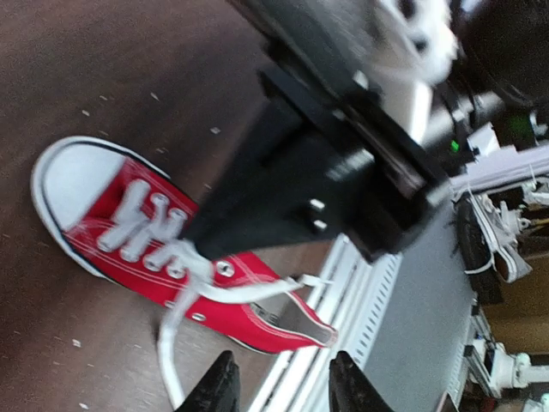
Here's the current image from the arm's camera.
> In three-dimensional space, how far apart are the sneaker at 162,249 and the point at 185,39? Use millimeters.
234 millimetres
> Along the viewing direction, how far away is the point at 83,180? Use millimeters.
150 millimetres
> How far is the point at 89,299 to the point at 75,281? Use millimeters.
18 millimetres
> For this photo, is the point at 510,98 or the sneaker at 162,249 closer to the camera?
the point at 510,98
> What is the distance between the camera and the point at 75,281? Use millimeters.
169 millimetres
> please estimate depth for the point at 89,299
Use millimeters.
173 millimetres
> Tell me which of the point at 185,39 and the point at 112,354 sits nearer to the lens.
the point at 112,354
